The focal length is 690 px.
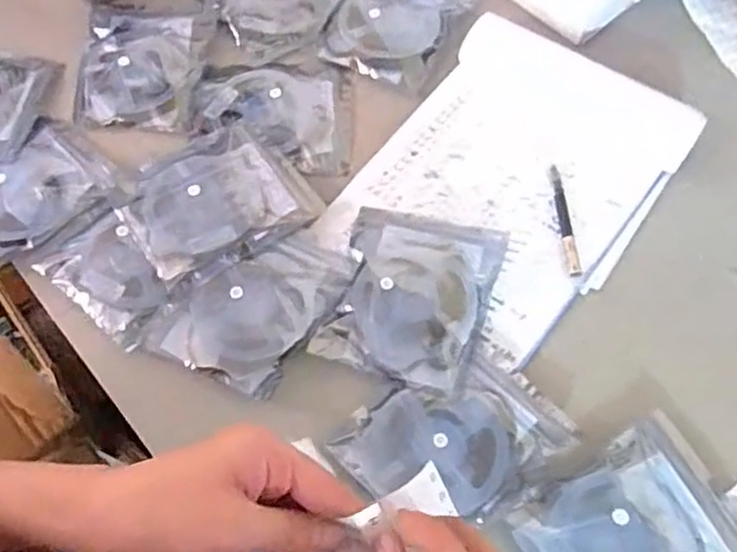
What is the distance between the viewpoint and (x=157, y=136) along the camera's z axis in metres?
0.64

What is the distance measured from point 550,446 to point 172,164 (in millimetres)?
393

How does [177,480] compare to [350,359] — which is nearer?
[177,480]

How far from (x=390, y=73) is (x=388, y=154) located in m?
0.09

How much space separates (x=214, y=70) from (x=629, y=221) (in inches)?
15.93

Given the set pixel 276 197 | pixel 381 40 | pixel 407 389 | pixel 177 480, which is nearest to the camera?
pixel 177 480

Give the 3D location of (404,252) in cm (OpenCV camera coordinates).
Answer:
(2.9, -1.9, 58.7)

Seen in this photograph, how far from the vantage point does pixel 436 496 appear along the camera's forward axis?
0.38 metres

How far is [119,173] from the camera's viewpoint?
2.007ft

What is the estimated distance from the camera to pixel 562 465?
20.26 inches

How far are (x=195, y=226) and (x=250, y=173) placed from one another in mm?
70

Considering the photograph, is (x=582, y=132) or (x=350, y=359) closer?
(x=350, y=359)

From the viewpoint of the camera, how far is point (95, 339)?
544mm

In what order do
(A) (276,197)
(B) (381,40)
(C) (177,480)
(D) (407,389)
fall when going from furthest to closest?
(B) (381,40), (A) (276,197), (D) (407,389), (C) (177,480)

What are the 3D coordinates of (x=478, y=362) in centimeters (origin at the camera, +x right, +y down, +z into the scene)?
(8.5, 6.8, 54.8)

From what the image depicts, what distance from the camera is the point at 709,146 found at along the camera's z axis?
651 millimetres

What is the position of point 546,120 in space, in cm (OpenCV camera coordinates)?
(16.0, -14.1, 65.0)

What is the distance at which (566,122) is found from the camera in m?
0.65

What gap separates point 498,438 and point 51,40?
0.64m

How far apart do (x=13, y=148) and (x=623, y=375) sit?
56.5cm

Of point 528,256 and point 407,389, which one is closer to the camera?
point 407,389

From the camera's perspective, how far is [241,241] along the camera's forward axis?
1.884 ft

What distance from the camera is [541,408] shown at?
0.53 m
